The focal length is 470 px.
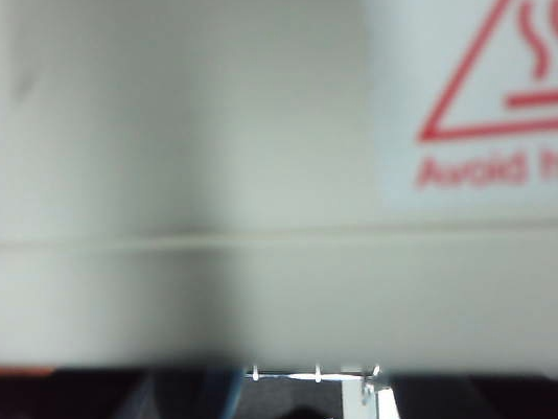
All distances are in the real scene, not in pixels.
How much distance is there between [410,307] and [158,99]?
2.4cm

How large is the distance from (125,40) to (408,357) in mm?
33

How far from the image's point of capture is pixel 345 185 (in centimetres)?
3.3

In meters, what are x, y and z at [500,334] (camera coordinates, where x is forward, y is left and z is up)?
(0.034, -0.016, -0.009)

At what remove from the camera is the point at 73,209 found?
37 millimetres

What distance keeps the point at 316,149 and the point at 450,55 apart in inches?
0.44

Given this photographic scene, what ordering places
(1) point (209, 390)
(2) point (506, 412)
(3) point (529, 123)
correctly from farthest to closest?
(1) point (209, 390) > (2) point (506, 412) > (3) point (529, 123)

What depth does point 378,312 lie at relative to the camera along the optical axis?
35 mm

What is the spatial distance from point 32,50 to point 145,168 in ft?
0.042

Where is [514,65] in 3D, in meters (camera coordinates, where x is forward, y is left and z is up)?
(0.031, -0.016, 0.010)

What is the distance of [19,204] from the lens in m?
0.038

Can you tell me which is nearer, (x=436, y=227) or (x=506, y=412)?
(x=436, y=227)

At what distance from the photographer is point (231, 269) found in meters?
0.036

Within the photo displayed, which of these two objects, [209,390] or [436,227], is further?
[209,390]

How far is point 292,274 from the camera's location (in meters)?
0.035

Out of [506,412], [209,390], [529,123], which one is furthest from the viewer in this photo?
[209,390]

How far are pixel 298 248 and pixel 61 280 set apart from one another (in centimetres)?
1.9

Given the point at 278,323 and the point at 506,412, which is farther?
the point at 506,412

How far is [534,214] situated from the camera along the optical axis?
32 mm

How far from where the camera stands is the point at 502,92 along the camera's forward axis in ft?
0.102

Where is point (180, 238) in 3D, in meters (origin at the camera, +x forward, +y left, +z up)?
(0.036, 0.007, -0.002)

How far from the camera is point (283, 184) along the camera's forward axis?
0.112 ft
